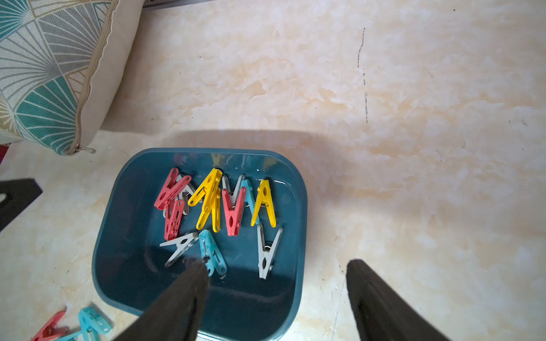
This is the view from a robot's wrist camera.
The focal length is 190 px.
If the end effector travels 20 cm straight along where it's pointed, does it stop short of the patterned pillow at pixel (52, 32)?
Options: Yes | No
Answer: Yes
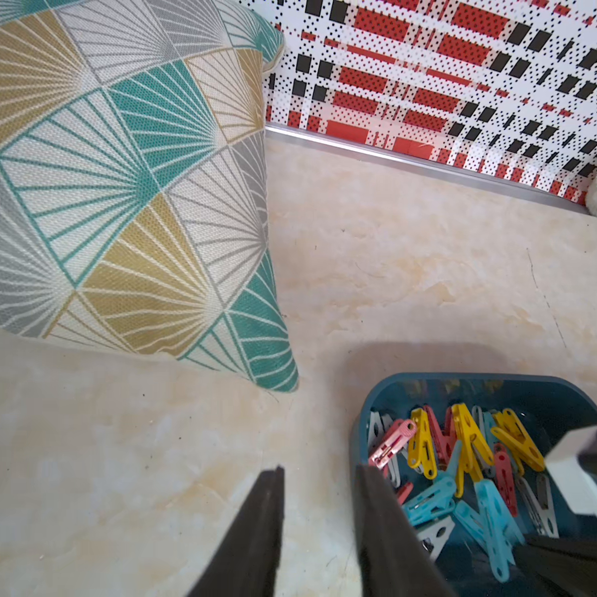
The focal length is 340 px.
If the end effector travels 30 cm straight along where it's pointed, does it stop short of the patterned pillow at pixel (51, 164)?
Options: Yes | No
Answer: No
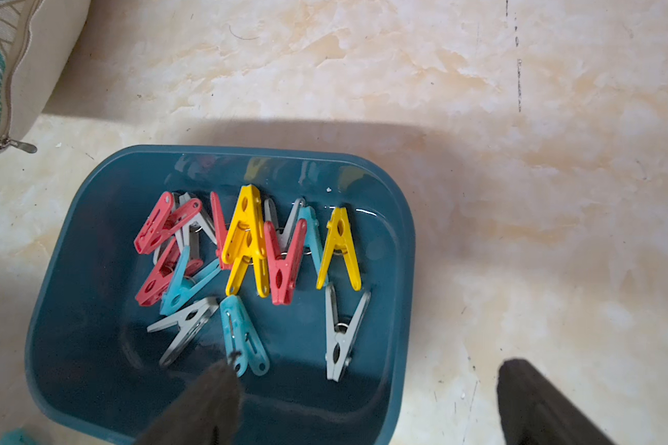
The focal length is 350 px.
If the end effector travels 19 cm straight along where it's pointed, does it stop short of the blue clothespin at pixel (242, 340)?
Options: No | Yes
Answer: No
